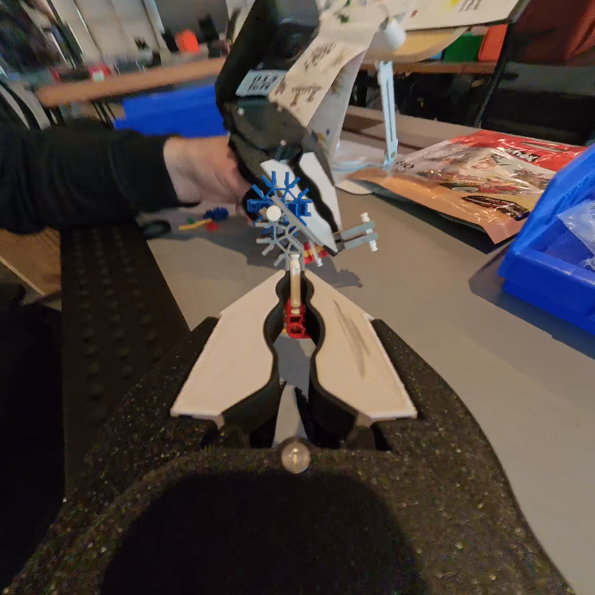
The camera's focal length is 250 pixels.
- How much distance separates the camera from the spot at <374, 104>?
a: 444.7 cm
b: 227.9 cm
- b
- How far away does the spot at <117, 301> sit from the point where this was shot?
a: 89.4 cm
b: 170.7 cm
c: 24.5 cm
d: 46.8 cm
- c
- How far is the spot at <508, 263> from where the picture was taken?
a: 9.8 cm
b: 20.0 cm
- b
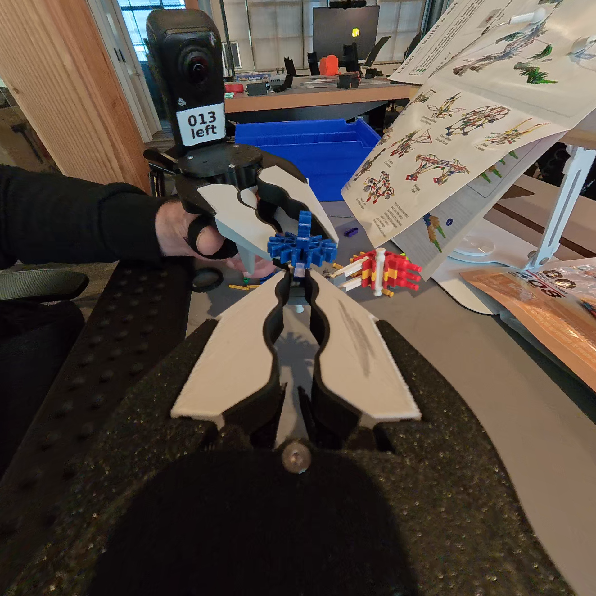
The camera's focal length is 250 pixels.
- How much distance separates the camera from the spot at <214, 211>?
a: 16.9 cm
b: 35.1 cm
c: 8.1 cm
d: 3.9 cm
- a
- How far away does the spot at <11, 434> sit from the point where this was shot?
a: 13.9 cm
b: 20.2 cm
c: 9.5 cm
- b
- How far is the spot at <443, 320> from where the picture was taken?
a: 26.0 cm
b: 14.5 cm
c: 8.0 cm
d: 46.8 cm
- a
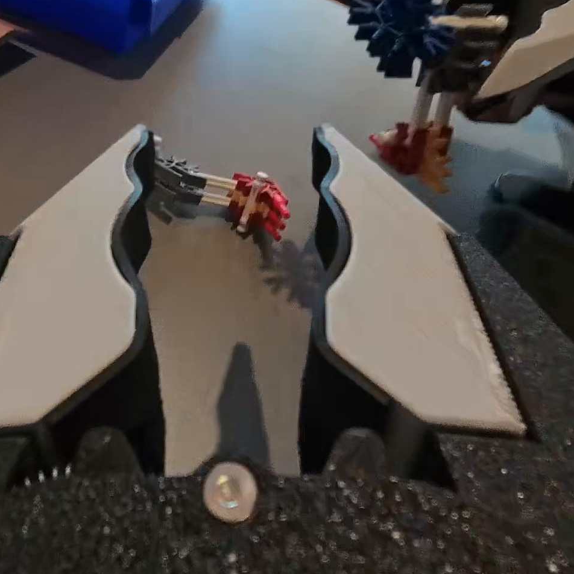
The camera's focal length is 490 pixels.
- How much distance separates the camera from the spot at <281, 56>?
a: 36.1 cm
b: 20.1 cm
- a
- How far away does the spot at <190, 334> sit from the point where this was shot?
a: 21.6 cm
b: 34.3 cm
- a
- How far is the spot at <299, 335> from where the picture was taken?
a: 50.4 cm
b: 23.6 cm
- b
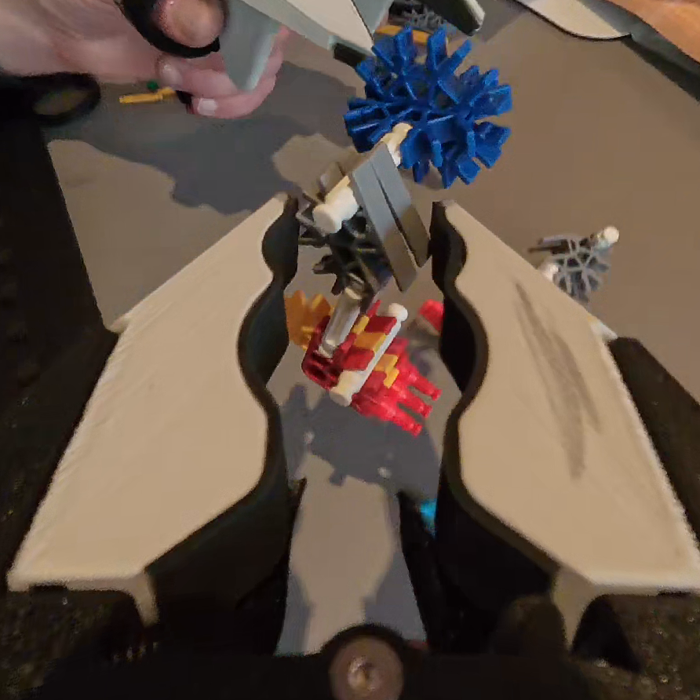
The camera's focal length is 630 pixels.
- How much distance separates the camera from the spot at <9, 579>?
a: 40.7 cm
b: 12.2 cm
c: 22.3 cm
d: 6.7 cm
- d
- How far away does the spot at <594, 157> sit from the point where this was shot?
a: 29.5 cm
b: 14.1 cm
c: 61.6 cm
- a
- How far is the spot at <219, 227> from where the picture was taken?
a: 86.4 cm
b: 51.1 cm
c: 30.3 cm
d: 145.9 cm
- c
